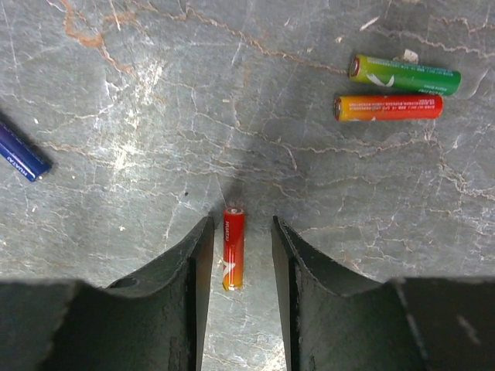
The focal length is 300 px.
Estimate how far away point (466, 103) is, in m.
0.133
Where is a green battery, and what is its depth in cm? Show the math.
Location: (407, 76)
Endpoints: (350, 67), (459, 84)
Span in the image = sqrt((459 - 350)^2 + (84 - 67)^2) = 110 px
Physical span ≈ 4.4 cm
Distance = focal length * physical span / span in the image = 300 * 4.4 / 110 = 12.0 cm
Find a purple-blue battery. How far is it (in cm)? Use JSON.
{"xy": [16, 152], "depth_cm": 13.2}
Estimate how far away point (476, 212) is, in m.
0.151
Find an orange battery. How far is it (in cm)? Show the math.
Location: (373, 107)
Endpoints: (334, 109), (442, 106)
Span in the image = sqrt((442 - 334)^2 + (109 - 106)^2) = 108 px
Physical span ≈ 4.4 cm
Distance = focal length * physical span / span in the image = 300 * 4.4 / 108 = 12.2 cm
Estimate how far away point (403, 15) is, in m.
0.122
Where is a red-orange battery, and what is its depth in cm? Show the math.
Location: (233, 214)
Endpoints: (233, 290), (234, 207)
Span in the image = sqrt((234 - 233)^2 + (290 - 207)^2) = 83 px
Physical span ≈ 4.4 cm
Distance = focal length * physical span / span in the image = 300 * 4.4 / 83 = 15.9 cm
